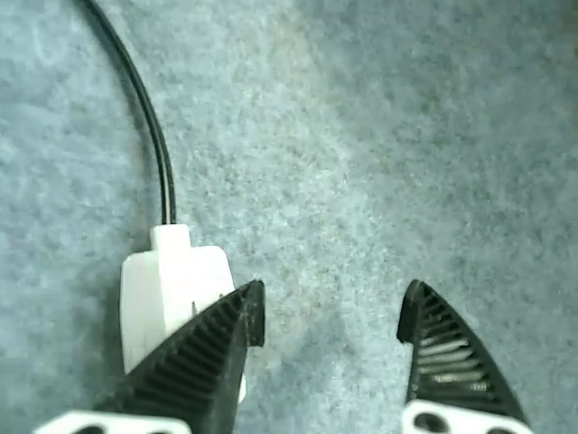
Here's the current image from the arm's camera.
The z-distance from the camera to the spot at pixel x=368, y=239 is 0.15 m.
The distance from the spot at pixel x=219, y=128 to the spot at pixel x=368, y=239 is 0.07 m.
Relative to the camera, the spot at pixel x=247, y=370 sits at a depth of 0.14 m.
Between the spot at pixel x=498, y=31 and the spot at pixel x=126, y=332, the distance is 0.19 m.
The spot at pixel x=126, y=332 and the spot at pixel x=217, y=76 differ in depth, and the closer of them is the spot at pixel x=126, y=332.
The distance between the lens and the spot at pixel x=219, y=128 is 0.14 m.
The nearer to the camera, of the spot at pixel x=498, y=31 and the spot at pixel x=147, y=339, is the spot at pixel x=147, y=339.
